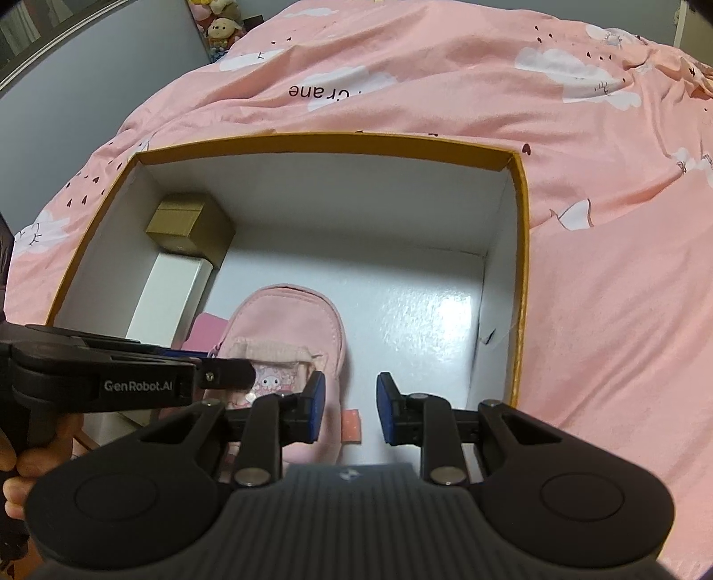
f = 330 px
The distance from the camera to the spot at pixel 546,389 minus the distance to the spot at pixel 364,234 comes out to -4.2 inches.
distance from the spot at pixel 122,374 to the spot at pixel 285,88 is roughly 17.1 inches
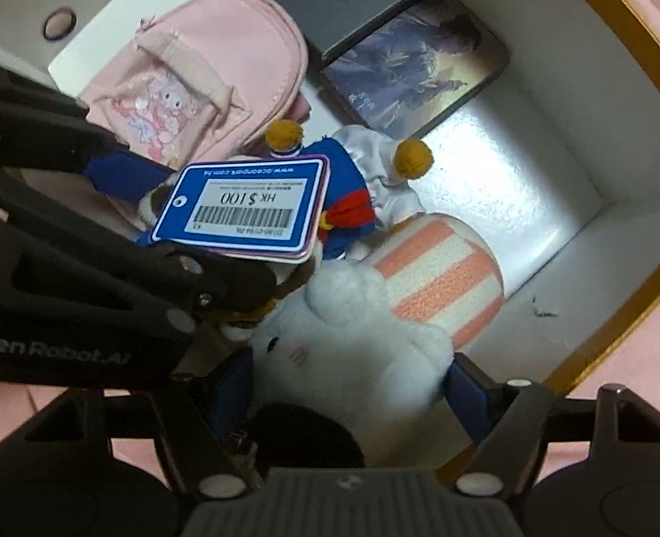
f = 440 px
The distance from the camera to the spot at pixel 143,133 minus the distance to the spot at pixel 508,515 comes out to 5.2 inches.
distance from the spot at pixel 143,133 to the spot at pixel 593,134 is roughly 8.4 inches
